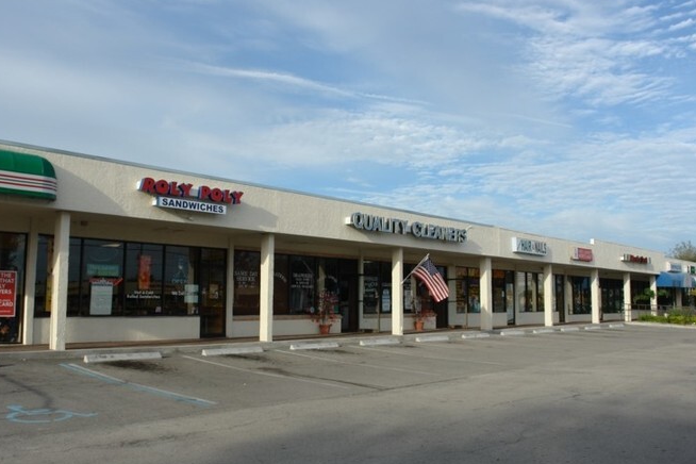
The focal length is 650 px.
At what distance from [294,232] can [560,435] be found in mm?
13042

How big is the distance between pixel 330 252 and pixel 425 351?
6186 millimetres

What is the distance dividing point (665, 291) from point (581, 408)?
155ft

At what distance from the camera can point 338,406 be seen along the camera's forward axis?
1093 cm

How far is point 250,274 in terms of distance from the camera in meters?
22.6

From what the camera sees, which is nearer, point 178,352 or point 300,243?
point 178,352

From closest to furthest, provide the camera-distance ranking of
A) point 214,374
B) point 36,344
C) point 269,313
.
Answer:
1. point 214,374
2. point 36,344
3. point 269,313

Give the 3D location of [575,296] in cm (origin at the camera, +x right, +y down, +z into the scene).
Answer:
(1432, 409, 4247)

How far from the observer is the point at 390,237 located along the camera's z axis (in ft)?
80.5

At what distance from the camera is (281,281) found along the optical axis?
23.8m

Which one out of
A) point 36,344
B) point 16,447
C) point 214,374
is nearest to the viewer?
point 16,447

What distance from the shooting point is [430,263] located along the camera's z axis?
2494 centimetres

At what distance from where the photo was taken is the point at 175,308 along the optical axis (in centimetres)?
2024

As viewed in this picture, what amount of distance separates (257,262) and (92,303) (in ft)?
20.7

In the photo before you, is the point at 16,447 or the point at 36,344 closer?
the point at 16,447

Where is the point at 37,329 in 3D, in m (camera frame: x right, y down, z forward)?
(-8.33, 2.62, 17.03)

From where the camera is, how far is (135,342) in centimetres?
1881

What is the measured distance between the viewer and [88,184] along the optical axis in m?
15.7

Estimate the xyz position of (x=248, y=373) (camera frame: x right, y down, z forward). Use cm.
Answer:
(-227, 322, 1476)

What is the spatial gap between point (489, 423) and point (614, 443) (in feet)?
5.59

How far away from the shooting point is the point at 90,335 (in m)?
18.0

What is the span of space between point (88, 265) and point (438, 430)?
1276 centimetres

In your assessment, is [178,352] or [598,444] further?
[178,352]
